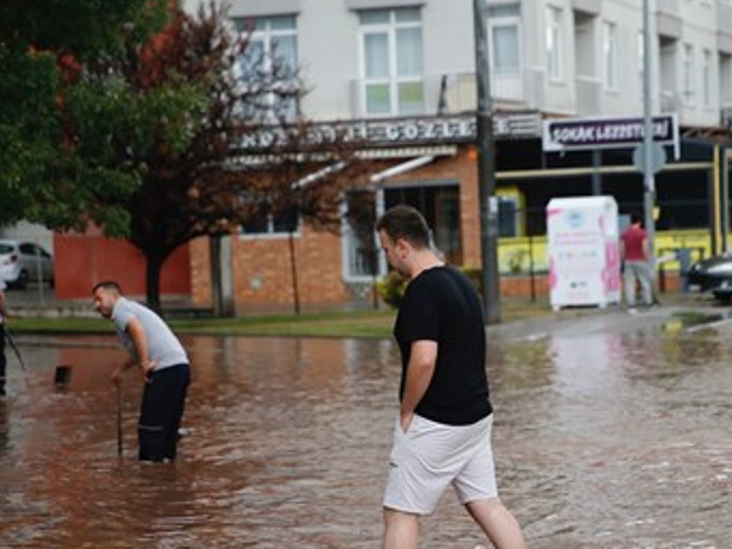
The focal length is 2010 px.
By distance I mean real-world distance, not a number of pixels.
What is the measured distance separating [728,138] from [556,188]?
726cm

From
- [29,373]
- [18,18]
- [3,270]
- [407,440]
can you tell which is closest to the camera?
[407,440]

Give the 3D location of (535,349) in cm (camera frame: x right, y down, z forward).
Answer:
(227, 101, 2699)

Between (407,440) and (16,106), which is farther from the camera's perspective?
(16,106)

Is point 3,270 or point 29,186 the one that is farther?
point 3,270

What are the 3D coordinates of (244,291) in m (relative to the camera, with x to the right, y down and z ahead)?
(-2.82, 0.40, 46.63)

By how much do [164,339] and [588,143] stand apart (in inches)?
1114

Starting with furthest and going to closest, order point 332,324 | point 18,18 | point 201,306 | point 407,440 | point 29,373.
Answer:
1. point 201,306
2. point 332,324
3. point 29,373
4. point 18,18
5. point 407,440

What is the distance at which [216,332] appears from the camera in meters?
33.7

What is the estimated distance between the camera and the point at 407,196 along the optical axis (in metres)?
45.7

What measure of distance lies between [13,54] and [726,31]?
4210cm

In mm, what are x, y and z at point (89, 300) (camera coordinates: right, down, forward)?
(-6549, 611, 47770)

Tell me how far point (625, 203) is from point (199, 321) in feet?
47.5

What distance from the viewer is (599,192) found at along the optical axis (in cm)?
4604

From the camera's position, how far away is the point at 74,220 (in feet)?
70.3

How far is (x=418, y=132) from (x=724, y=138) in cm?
1142

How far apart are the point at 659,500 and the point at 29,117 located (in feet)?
28.8

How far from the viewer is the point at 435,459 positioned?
8.34m

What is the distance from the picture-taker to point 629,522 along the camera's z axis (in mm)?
11232

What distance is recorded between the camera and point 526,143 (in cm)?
4602

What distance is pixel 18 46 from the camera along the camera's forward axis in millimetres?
18313

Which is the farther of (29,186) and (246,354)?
(246,354)

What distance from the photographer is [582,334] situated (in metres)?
30.0
